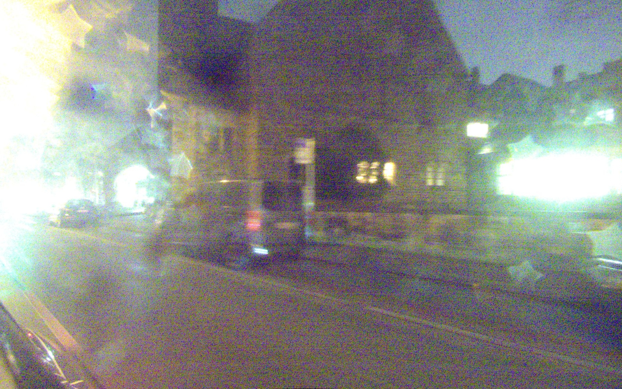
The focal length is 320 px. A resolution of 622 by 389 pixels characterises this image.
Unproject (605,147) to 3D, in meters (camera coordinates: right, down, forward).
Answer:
(19.43, -2.88, 20.96)

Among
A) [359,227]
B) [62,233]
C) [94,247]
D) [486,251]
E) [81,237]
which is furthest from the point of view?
[62,233]

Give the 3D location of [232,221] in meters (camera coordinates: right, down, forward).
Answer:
(-1.47, 0.55, 6.45)

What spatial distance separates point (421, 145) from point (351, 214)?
1563 cm

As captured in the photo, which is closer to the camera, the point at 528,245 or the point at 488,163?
the point at 528,245

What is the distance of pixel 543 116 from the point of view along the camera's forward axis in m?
29.9

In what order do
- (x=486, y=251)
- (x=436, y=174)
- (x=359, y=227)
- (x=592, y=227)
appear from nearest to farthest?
(x=592, y=227)
(x=486, y=251)
(x=359, y=227)
(x=436, y=174)

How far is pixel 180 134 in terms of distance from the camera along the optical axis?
81.7 feet

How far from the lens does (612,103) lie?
45728mm

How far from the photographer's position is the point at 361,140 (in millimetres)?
17689

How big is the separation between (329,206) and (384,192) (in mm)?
8262

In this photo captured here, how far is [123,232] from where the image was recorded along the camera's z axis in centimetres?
1497

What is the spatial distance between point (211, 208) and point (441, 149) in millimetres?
20322

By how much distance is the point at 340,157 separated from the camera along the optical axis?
17.5 m

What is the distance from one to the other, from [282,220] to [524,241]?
492 centimetres

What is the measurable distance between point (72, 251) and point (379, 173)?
1391 cm

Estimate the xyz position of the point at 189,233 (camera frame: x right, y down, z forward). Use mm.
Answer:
(-2821, 937, 7812)

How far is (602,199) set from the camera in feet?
68.5

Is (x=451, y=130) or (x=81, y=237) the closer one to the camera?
(x=81, y=237)

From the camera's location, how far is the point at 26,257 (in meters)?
8.52

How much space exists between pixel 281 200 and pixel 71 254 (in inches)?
255

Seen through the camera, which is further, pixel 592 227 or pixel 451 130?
pixel 451 130

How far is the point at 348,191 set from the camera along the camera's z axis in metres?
17.1
